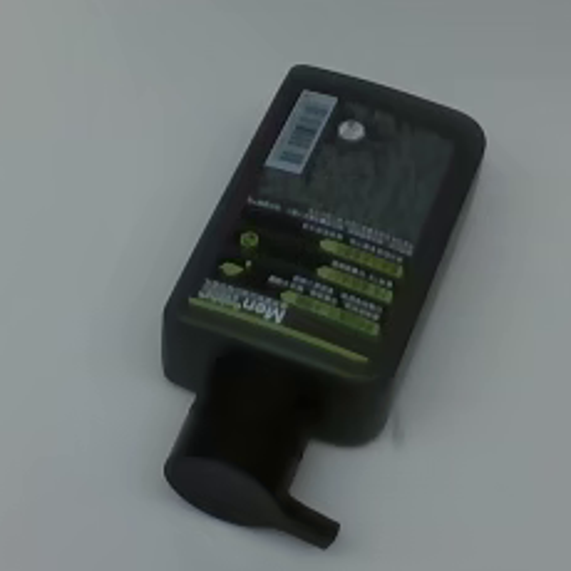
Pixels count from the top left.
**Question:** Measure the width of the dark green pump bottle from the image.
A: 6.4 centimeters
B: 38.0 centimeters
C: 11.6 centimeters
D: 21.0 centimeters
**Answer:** A: 6.4 centimeters

